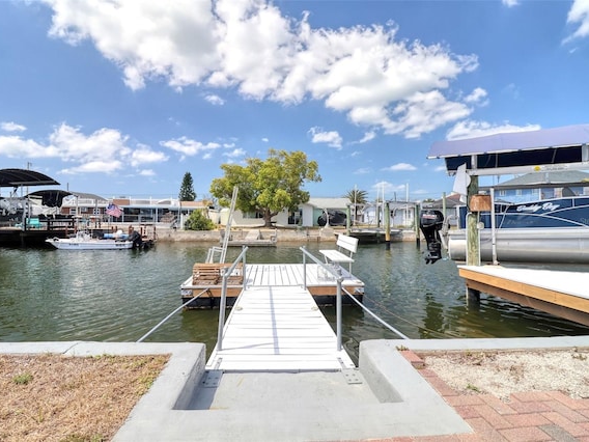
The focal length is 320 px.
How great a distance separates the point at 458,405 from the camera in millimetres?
2209

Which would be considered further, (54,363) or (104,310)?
(104,310)

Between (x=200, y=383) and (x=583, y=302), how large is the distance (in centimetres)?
600

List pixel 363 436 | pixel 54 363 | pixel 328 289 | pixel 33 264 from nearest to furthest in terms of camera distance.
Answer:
pixel 363 436 < pixel 54 363 < pixel 328 289 < pixel 33 264

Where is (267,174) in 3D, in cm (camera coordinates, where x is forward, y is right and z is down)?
(3502, -306, -505)

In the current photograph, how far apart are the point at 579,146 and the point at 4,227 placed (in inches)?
1658

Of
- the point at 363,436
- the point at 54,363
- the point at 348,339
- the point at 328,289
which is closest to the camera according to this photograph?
the point at 363,436

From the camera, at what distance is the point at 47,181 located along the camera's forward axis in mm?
28881

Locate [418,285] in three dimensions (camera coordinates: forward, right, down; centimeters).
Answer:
(1140, 435, 228)

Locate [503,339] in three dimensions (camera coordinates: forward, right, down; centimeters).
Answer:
(346, 221, 126)

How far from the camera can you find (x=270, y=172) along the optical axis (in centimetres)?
3493

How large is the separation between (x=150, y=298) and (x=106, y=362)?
7.54 metres

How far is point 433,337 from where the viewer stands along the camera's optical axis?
6.65 m

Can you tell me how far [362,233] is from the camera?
101 feet

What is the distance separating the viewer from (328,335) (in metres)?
4.54

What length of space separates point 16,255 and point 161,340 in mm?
20496

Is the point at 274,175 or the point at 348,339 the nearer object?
the point at 348,339

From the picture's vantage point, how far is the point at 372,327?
7129 millimetres

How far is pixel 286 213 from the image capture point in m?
41.4

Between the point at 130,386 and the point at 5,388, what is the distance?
0.93m

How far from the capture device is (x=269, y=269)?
10.1m

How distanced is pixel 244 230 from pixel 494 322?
26544 mm

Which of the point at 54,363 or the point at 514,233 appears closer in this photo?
the point at 54,363
